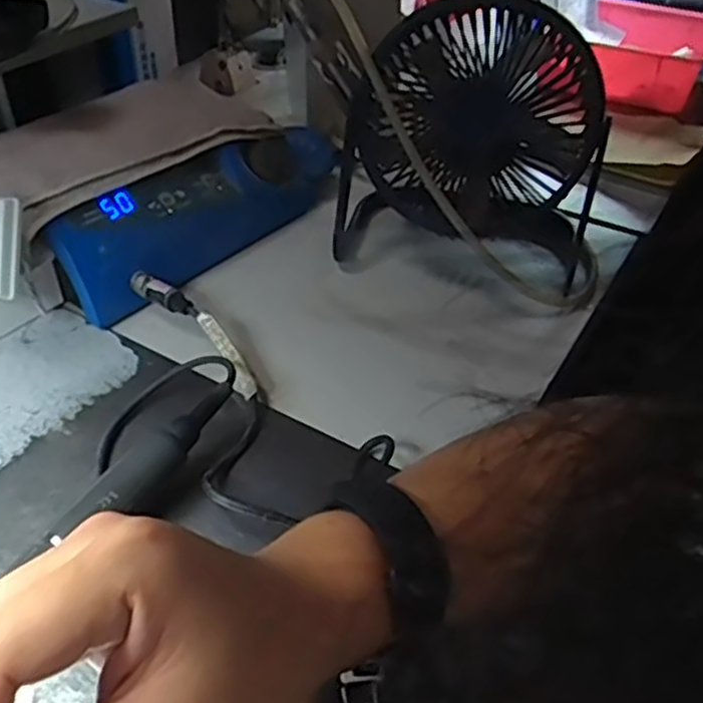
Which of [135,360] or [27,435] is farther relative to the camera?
[135,360]

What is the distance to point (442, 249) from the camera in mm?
577

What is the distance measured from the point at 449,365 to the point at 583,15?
2.114 feet

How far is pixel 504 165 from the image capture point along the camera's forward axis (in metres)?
0.57

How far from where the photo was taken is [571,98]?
530mm

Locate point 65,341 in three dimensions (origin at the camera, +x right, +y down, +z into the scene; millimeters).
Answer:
(-193, -7, 493)

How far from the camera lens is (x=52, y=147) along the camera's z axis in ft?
1.70

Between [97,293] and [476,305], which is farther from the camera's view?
[476,305]

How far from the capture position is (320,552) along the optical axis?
0.27 metres

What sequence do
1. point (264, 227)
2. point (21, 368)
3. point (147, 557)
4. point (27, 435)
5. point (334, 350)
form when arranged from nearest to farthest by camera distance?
point (147, 557) → point (27, 435) → point (21, 368) → point (334, 350) → point (264, 227)

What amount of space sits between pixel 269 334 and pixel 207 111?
20.7 centimetres

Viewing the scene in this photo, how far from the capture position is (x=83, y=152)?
20.36 inches

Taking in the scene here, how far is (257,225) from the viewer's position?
0.59 m

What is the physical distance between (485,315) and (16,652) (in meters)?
0.41

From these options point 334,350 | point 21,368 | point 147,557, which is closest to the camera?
point 147,557

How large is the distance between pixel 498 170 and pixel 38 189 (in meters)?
0.34

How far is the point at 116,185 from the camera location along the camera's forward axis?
0.51 m

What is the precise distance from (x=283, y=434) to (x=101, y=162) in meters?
0.24

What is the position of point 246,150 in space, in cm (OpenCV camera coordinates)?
(-8.5, -16.2, 58.7)

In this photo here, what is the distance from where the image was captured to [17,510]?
1.272 ft

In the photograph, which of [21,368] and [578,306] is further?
[578,306]

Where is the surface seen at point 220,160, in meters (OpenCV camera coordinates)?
(-0.103, -0.149, 0.567)

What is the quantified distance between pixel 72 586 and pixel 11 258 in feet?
0.95
